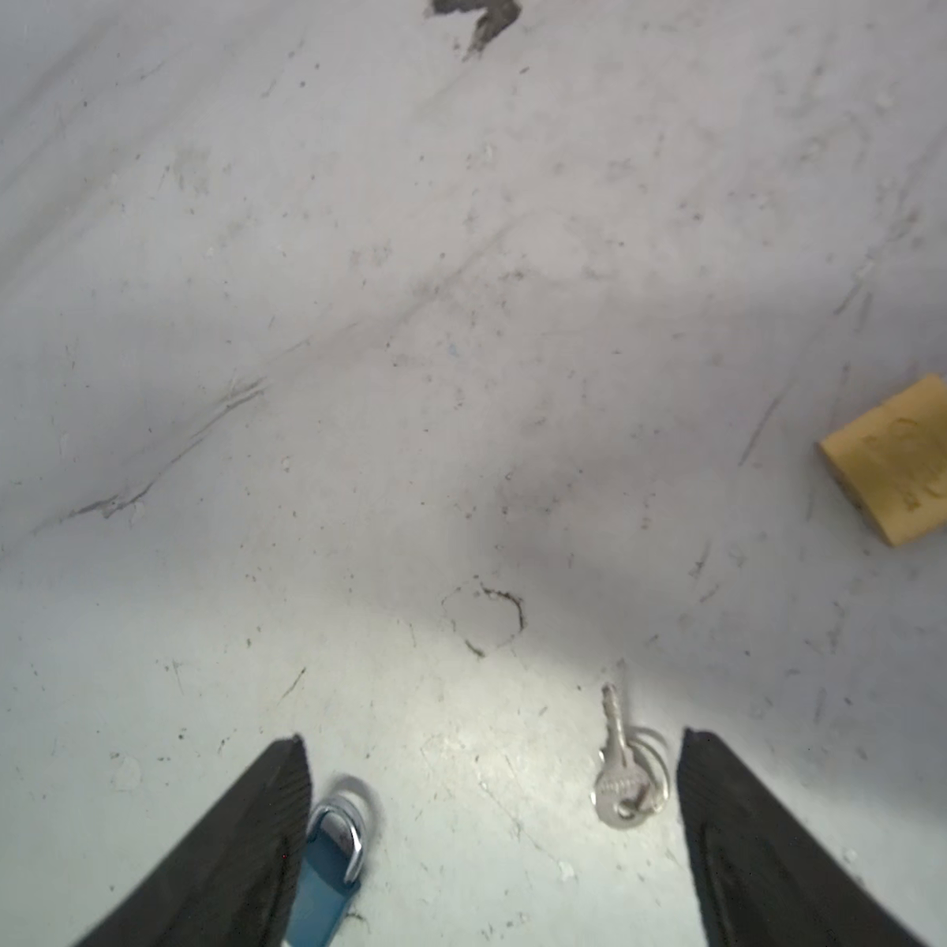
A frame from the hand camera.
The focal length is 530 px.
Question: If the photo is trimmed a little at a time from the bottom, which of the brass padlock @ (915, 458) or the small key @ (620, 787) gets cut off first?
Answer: the small key

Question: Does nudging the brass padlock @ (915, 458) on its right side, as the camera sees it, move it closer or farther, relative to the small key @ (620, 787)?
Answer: closer

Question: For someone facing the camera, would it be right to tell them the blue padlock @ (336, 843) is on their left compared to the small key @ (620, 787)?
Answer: no

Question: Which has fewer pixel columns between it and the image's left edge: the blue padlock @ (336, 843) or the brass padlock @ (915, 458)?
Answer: the blue padlock

